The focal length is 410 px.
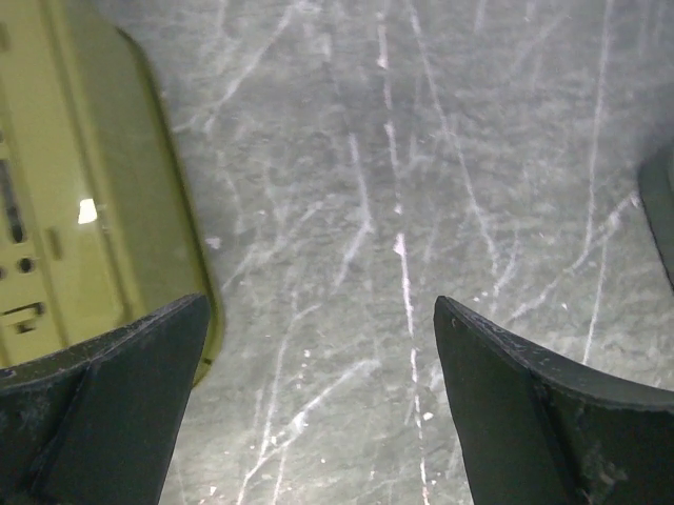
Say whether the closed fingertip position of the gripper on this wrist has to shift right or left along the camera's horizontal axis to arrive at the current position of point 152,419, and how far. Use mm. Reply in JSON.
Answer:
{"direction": "left", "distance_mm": 46}

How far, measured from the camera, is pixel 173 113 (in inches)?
15.75

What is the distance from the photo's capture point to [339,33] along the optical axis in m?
0.427

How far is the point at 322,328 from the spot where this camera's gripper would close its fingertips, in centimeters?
24.6

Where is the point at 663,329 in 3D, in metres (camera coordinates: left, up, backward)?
(-0.339, -0.077, -0.422)

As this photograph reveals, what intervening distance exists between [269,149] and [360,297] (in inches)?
6.67

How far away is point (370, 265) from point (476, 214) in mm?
122

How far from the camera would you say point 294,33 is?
0.422m

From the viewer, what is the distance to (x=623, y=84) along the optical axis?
0.452 m

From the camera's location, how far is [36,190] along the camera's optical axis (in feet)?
0.759

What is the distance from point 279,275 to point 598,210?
33.9 centimetres

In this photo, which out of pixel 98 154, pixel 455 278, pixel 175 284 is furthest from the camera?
pixel 455 278

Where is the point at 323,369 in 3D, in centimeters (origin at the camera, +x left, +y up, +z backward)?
(1.1, -10.7, -38.5)

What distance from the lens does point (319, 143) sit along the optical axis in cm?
41.0

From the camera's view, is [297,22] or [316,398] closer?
[316,398]

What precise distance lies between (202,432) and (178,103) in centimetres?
31.2

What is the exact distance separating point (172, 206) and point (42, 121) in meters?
0.127

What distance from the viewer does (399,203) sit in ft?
1.349

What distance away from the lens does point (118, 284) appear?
23.1 centimetres

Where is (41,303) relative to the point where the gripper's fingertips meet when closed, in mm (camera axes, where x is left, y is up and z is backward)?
(164, -8, -76)

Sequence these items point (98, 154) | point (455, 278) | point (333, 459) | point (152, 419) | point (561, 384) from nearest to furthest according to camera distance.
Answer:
1. point (561, 384)
2. point (152, 419)
3. point (98, 154)
4. point (333, 459)
5. point (455, 278)

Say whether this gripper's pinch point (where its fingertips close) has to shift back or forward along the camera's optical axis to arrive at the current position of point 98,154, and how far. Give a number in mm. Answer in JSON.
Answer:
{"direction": "forward", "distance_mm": 94}

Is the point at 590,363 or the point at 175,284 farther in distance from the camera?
the point at 590,363

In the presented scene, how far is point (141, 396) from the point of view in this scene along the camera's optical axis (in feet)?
0.307

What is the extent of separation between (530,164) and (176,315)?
0.416 m

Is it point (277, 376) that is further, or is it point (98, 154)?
point (277, 376)

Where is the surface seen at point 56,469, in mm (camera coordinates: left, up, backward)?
(45, -34, -65)
